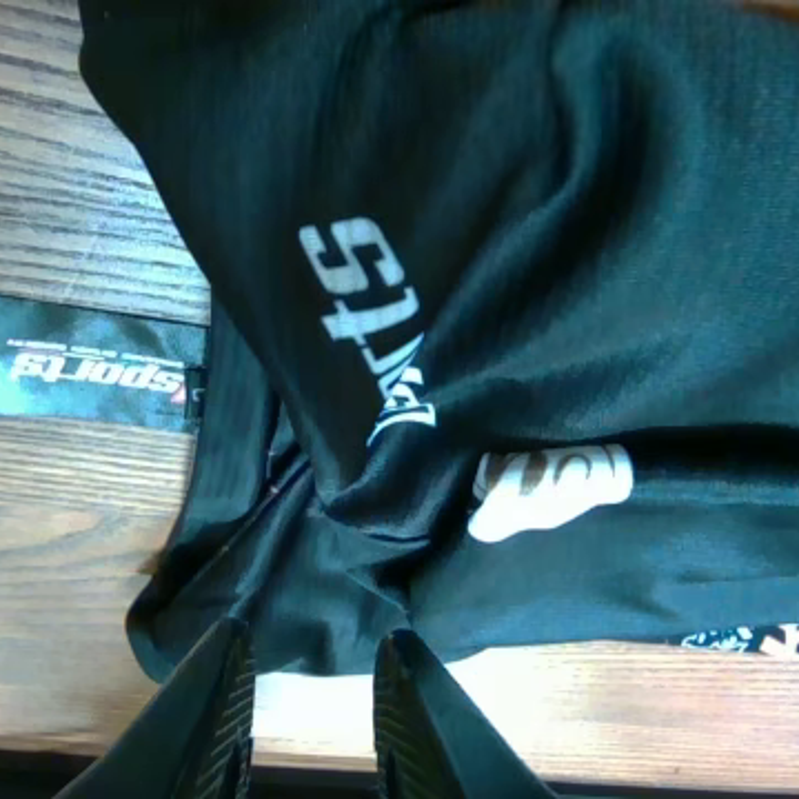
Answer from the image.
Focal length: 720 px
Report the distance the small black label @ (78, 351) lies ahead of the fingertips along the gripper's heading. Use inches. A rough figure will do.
I'd say 2 inches.
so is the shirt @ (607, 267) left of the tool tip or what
nope
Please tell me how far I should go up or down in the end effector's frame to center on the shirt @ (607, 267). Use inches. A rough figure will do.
It's 2 inches up.
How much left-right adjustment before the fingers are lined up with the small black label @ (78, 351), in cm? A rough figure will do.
From here, 4 centimeters to the left.
